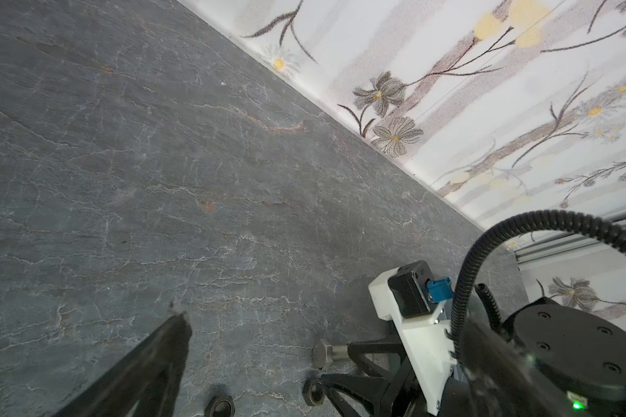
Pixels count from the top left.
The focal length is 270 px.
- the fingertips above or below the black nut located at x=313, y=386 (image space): above
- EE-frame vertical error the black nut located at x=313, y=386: down by 22.2 centimeters
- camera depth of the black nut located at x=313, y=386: 28.1 centimeters
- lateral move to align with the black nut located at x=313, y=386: left by 0.8 centimeters
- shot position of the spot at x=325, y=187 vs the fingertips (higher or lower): higher
